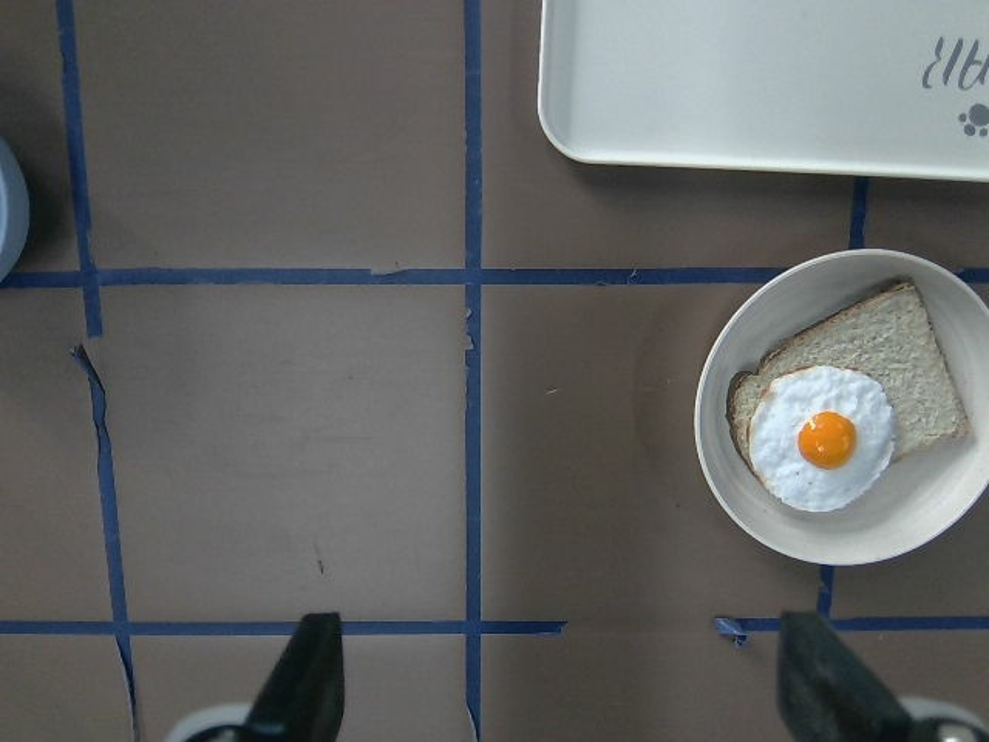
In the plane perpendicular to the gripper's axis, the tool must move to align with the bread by 22.1cm right and 4.9cm up.
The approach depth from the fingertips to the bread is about 28.9cm.
